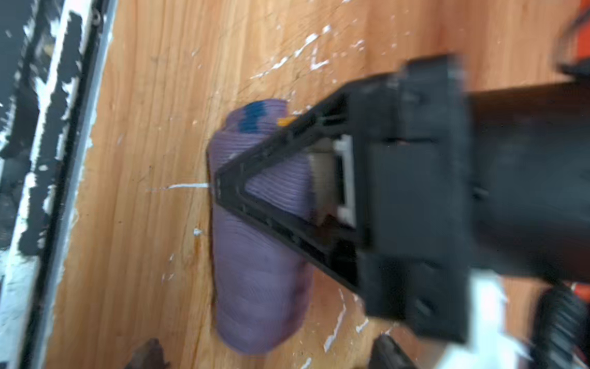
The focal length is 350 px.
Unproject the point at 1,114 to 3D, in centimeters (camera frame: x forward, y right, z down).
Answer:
(12.0, -10.9, -2.4)

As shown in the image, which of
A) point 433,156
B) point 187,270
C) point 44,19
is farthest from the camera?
point 187,270

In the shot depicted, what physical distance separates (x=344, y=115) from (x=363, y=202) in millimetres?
29

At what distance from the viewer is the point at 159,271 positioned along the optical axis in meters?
0.162

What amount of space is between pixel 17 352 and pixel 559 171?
188 millimetres

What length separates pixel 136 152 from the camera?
15.0 cm

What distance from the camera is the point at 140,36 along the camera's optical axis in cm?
14.7

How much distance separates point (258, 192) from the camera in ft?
0.479

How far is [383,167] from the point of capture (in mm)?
91

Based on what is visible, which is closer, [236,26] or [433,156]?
[433,156]

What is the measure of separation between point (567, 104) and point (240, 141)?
0.110 meters

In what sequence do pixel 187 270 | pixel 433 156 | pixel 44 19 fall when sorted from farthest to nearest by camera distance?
pixel 187 270 > pixel 44 19 > pixel 433 156

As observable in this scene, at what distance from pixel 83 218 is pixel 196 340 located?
8.1 cm

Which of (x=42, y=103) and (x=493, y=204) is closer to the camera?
(x=493, y=204)

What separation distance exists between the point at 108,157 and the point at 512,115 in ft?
0.478

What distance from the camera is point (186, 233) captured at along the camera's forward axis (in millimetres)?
169

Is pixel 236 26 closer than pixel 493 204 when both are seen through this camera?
No

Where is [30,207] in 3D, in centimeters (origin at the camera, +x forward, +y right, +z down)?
(12.9, -10.3, 0.8)

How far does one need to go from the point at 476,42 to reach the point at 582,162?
33.5 centimetres

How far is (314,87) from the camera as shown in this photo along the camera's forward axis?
22.0cm

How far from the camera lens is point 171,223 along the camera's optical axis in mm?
163

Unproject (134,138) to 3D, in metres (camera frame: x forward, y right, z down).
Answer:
(0.149, -0.072, -0.019)

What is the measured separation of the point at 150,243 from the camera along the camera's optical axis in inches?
6.21
